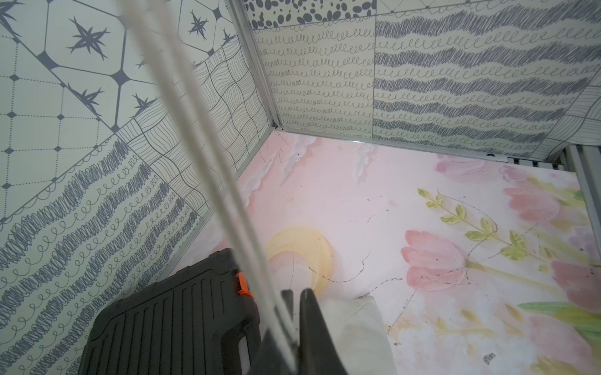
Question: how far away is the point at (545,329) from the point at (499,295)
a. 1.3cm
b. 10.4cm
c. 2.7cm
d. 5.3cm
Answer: d. 5.3cm

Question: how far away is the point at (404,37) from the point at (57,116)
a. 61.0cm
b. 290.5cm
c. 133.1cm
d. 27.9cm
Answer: a. 61.0cm

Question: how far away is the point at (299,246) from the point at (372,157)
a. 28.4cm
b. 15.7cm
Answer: a. 28.4cm

